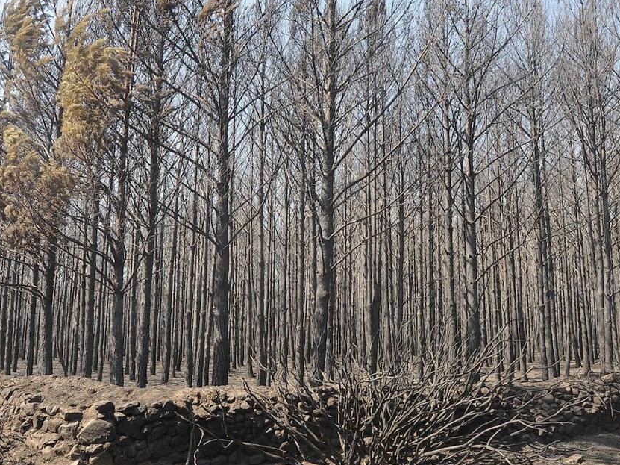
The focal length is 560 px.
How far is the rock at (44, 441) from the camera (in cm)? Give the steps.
Edges: (25, 440), (58, 440)
Actual size ≈ 41.0 cm
Size in pixels = 58 - 25 = 33 px
Distance from the camera = focal length * actual size / size in pixels = 560 * 41.0 / 33 = 695.8 cm
